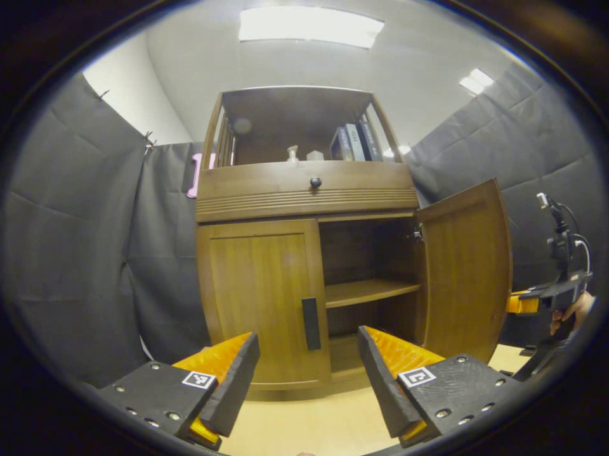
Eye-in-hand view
the dark knob @ [315, 182] depth from viewpoint (millimeters): 482
the bare shelf @ [369, 291] z-depth (millimeters): 537
measured depth of point [176, 183] (millimeters): 1067
depth of point [227, 339] (millimeters): 398
closer to camera (point [223, 319] vs point [269, 155]): point [223, 319]
point [372, 202] depth (from camera) (millimeters): 506
point [438, 132] z-depth (millimeters): 1076
